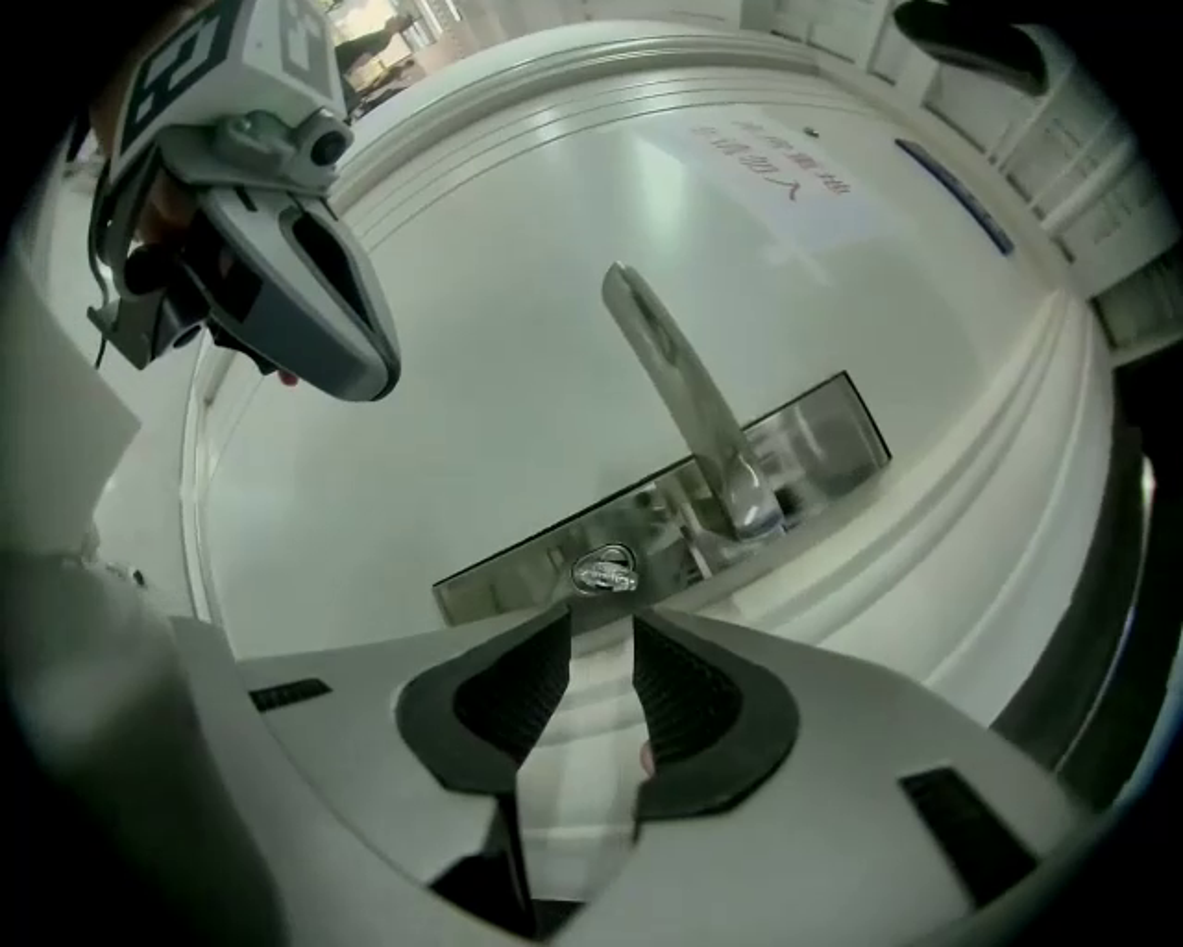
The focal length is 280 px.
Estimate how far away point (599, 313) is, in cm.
18.8
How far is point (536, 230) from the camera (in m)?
0.208
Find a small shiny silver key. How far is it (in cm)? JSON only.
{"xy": [605, 572], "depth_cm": 15.5}
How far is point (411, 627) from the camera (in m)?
0.184
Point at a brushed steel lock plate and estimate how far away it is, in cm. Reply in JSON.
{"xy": [557, 542], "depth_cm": 16.5}
